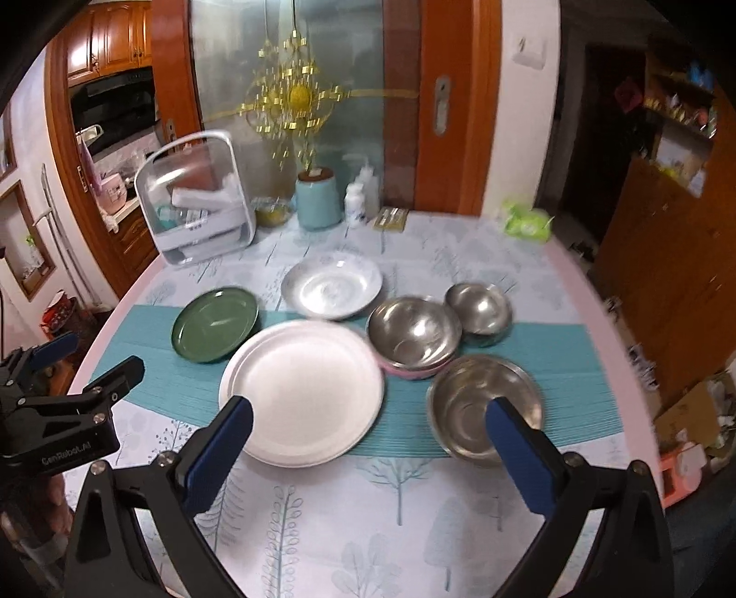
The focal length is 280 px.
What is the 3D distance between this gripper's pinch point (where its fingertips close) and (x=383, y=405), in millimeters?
241

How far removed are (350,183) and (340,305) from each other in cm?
36.1

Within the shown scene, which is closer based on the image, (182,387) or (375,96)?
(182,387)

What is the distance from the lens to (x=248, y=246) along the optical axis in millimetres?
625

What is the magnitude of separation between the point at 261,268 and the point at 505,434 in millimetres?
564

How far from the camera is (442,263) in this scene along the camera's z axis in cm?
55.9

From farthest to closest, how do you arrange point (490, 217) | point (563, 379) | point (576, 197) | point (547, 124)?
point (576, 197)
point (490, 217)
point (547, 124)
point (563, 379)

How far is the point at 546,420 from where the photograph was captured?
0.321m

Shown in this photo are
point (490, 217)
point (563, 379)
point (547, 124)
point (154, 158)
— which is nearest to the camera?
point (563, 379)

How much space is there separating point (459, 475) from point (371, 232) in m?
0.540

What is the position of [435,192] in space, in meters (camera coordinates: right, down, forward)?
(0.181, -0.336, 0.696)

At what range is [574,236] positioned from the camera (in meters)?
2.118

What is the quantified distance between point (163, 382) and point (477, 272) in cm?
62.1

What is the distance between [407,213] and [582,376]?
1.867 feet

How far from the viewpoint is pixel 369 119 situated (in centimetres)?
58.5

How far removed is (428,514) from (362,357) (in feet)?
0.772

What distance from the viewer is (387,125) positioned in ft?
1.953

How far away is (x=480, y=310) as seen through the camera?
16.56 inches

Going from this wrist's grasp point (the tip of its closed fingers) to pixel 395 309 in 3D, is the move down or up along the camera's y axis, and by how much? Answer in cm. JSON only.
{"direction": "up", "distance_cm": 4.6}

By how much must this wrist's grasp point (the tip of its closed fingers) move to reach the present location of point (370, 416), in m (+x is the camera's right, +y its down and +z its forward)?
(0.000, 0.084, 0.200)

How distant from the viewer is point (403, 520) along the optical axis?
0.252 m

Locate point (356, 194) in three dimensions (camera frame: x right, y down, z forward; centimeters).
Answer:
(-2.8, -28.4, 60.9)

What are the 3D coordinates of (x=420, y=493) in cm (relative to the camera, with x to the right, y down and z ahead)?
(5.9, 20.2, 27.4)

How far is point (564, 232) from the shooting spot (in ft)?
7.016

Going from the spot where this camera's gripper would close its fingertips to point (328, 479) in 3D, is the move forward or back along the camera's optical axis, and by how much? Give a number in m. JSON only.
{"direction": "forward", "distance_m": 0.159}

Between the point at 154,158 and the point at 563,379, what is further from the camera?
the point at 154,158

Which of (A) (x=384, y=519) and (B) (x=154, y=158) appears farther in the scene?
(B) (x=154, y=158)
